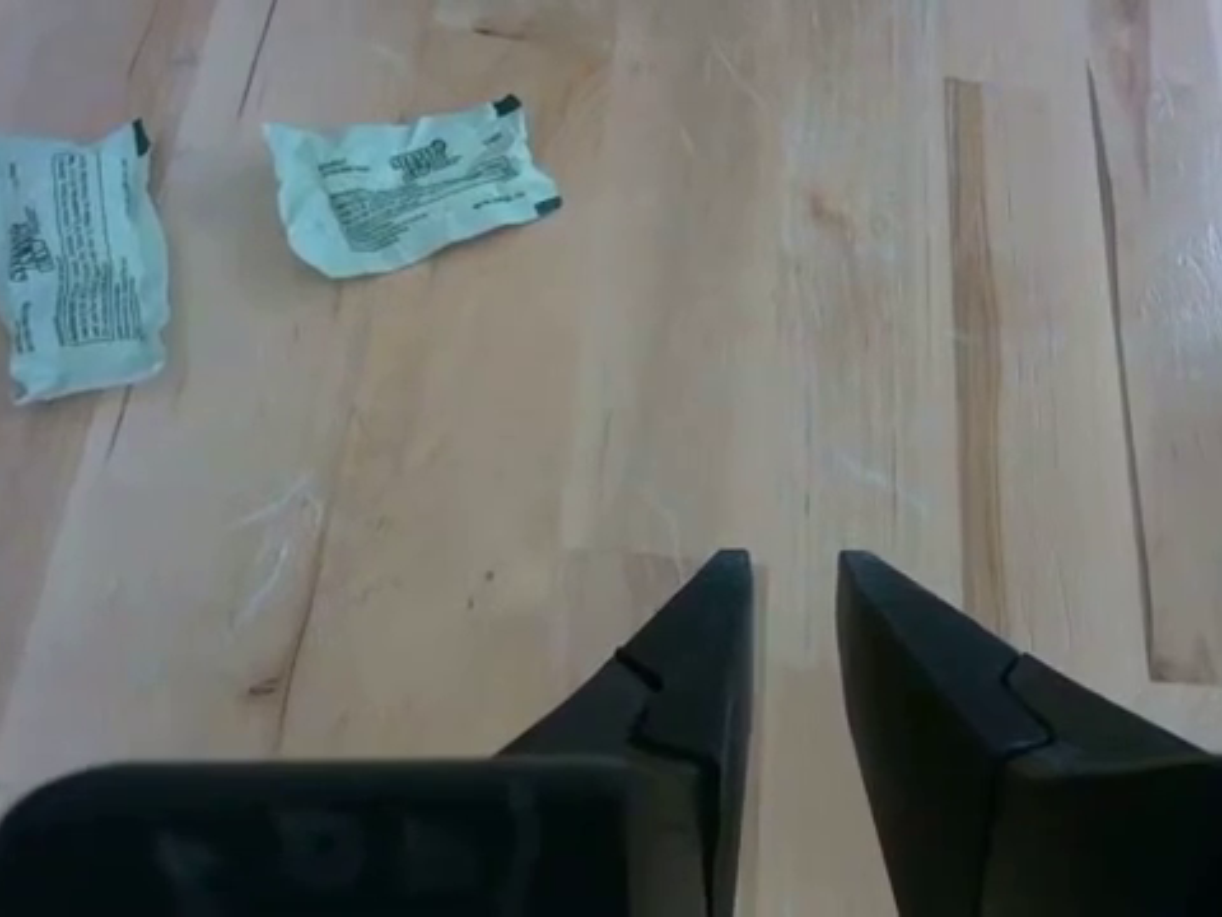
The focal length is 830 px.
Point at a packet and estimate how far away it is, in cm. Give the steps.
Location: (395, 189)
Edge pixels: (279, 206), (535, 165)
Apparent span = sqrt((535 - 279)**2 + (206 - 165)**2) = 259 px
Physical span ~ 5.3 cm
Distance from the camera = focal length * physical span / apparent span = 830 * 5.3 / 259 = 17.0 cm
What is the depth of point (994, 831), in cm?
6.4
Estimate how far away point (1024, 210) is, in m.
0.21
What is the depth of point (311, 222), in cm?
17.1
